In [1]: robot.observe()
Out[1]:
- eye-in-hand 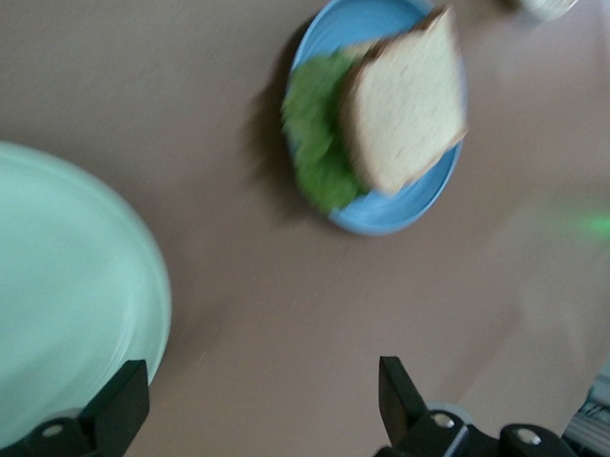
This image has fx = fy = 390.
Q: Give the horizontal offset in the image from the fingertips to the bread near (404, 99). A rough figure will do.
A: Looks like 0.09 m to the right.
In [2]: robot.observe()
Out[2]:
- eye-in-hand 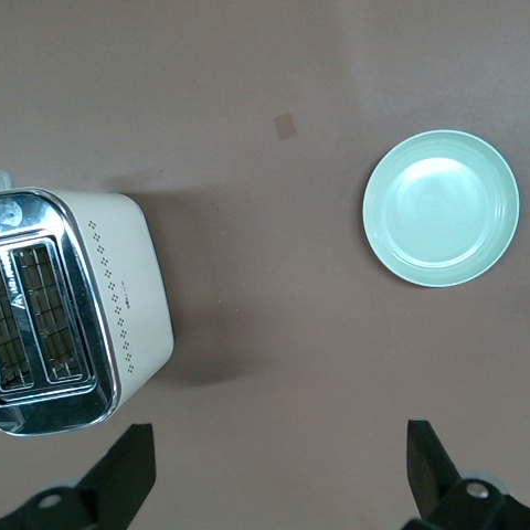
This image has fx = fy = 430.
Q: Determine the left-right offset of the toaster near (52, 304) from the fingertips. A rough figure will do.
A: Just about 0.25 m to the left.
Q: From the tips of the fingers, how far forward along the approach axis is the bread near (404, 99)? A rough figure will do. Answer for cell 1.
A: About 0.12 m.
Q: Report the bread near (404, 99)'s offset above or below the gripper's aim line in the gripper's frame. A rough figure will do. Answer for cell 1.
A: 0.14 m up relative to the gripper axis.
